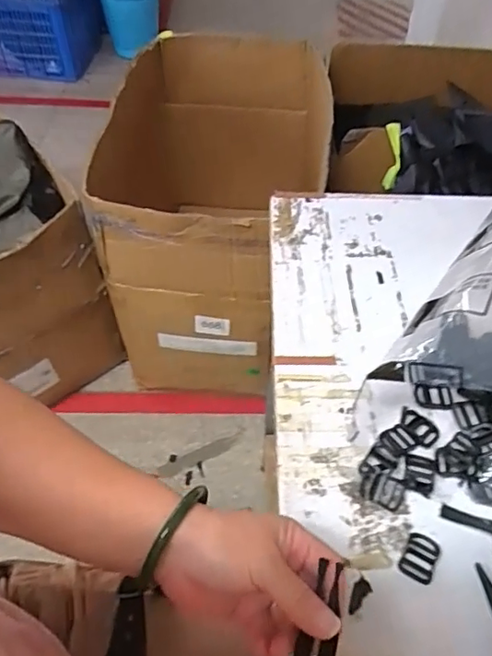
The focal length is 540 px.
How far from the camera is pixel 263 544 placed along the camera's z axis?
35.2 cm

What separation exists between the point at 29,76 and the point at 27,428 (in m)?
2.27

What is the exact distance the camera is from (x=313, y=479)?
18.51 inches

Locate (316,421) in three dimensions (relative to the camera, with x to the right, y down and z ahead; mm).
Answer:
(66, 86, 506)

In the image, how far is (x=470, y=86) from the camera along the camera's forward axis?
1.33 meters

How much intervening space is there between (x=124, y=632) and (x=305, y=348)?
0.957ft

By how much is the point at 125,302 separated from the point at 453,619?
86.3 centimetres

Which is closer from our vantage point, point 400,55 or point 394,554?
point 394,554

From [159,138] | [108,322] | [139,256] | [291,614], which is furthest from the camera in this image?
[159,138]

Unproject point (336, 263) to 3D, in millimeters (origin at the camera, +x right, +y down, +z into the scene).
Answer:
(107, -75, 627)

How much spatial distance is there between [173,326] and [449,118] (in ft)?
2.20

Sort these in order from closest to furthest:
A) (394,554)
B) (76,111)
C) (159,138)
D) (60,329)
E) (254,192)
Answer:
1. (394,554)
2. (60,329)
3. (159,138)
4. (254,192)
5. (76,111)

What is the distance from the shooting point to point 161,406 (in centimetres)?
134.4

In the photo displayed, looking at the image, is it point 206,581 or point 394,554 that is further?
point 394,554

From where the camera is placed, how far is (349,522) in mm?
447

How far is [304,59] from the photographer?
1325mm

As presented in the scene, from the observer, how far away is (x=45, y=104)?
2.08 meters

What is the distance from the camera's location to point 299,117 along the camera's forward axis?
1474mm

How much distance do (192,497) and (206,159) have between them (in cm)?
149.3

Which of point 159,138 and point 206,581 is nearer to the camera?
point 206,581

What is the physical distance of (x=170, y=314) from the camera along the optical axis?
1119 mm

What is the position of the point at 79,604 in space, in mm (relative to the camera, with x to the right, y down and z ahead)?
(-135, 225, 461)

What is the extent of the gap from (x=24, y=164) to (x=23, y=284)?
302 millimetres
